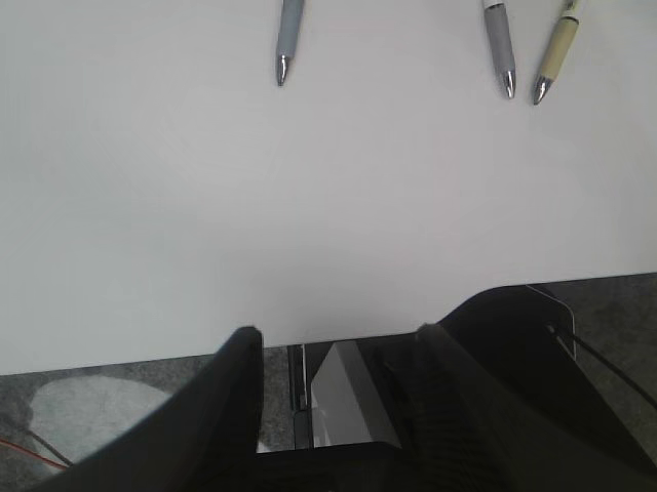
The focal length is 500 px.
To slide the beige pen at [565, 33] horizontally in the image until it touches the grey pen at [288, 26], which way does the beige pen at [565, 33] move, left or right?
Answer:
left
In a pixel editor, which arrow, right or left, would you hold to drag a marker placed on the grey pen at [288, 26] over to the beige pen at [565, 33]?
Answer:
right
